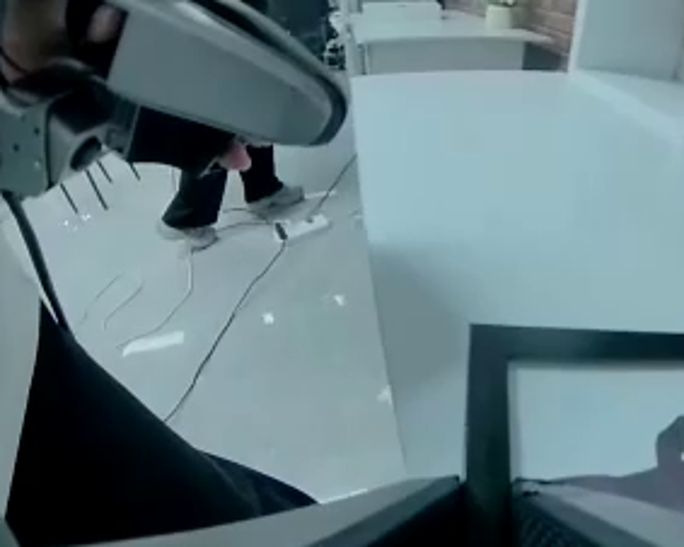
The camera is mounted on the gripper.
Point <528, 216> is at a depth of 0.22 m.
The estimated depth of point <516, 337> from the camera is 0.14 m.
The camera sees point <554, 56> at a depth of 0.97 m.
